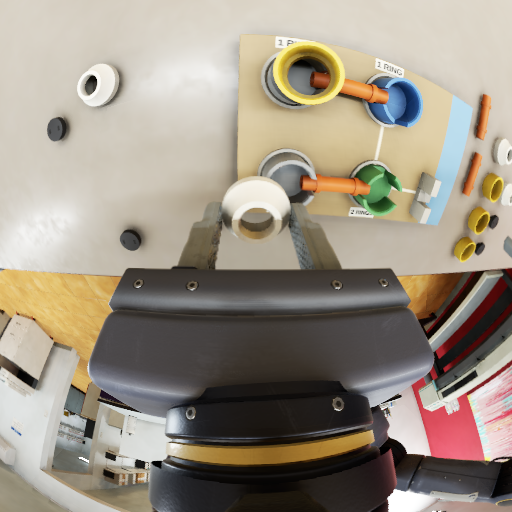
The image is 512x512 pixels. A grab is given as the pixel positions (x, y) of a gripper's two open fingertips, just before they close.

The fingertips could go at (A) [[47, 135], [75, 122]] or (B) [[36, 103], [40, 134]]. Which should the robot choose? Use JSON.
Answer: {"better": "A", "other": "misses"}

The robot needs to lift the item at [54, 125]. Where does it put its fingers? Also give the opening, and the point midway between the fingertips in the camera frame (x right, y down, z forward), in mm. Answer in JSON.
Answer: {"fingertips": [[58, 109], [62, 146]], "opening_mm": 53, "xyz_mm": [-249, -163, 165]}

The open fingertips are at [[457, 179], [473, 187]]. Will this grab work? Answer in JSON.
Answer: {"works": true}

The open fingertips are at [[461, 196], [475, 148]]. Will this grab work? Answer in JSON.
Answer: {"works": true}

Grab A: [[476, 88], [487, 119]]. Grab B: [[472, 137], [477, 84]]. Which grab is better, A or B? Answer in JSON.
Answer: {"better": "A", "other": "slips"}

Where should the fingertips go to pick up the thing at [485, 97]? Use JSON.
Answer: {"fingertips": [[476, 140], [483, 90]]}

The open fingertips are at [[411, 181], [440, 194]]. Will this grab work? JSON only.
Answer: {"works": true}

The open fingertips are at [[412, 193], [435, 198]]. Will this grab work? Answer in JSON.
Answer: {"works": true}

